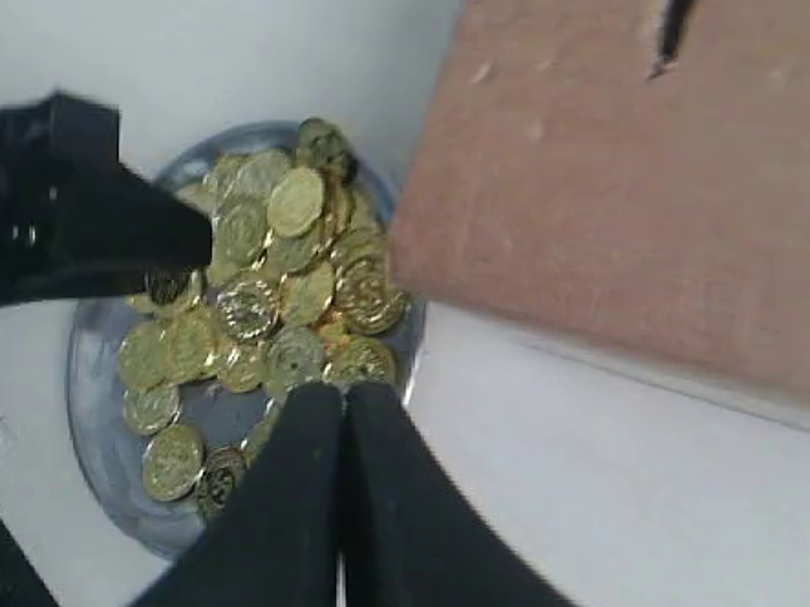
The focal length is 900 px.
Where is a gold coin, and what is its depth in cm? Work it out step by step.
Location: (172, 459)
Opposite edges: (172, 425), (172, 500)
Size in the image = 500 − 425 = 75 px
True size ≈ 3.3 cm
Depth = focal length × true size / size in the image = 900 × 3.3 / 75 = 39.6 cm
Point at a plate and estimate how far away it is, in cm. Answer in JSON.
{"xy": [108, 450], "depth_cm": 44.5}
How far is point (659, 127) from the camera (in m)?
0.23
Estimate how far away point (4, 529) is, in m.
0.48
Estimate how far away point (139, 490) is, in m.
0.42
